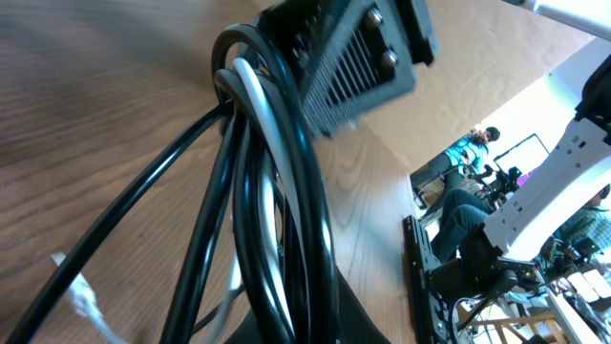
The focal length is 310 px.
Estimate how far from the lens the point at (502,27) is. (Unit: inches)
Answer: ~32.0 in
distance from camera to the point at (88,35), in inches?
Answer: ~13.1 in
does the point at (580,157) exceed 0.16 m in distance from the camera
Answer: yes
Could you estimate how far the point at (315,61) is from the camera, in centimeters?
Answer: ~12.5 cm
